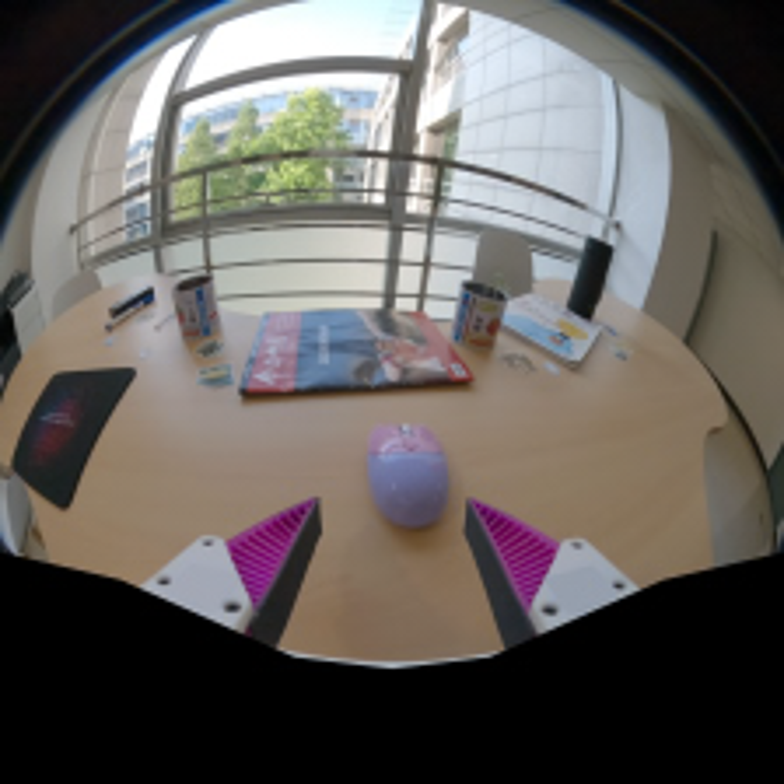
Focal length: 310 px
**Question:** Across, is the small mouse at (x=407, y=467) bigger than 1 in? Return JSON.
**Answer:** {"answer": true}

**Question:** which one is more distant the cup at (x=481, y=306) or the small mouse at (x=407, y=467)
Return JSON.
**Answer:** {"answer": "cup"}

